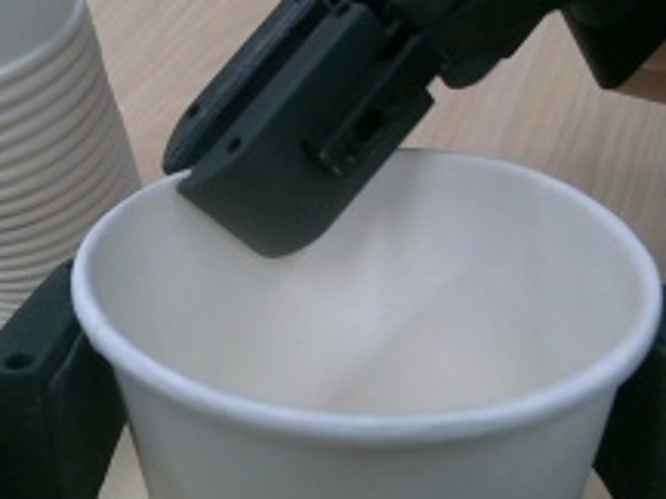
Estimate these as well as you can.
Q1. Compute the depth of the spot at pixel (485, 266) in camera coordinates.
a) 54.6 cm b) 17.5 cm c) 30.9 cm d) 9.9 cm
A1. d)

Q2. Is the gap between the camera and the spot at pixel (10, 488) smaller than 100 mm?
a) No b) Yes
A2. b)

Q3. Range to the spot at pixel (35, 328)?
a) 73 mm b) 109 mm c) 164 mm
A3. a)

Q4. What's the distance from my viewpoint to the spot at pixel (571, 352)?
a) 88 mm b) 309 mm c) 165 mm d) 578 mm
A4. a)

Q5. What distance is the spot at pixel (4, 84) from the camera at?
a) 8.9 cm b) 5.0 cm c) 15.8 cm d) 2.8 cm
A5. c)

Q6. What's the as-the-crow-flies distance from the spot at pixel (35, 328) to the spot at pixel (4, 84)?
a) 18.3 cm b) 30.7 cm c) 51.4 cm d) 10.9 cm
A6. d)

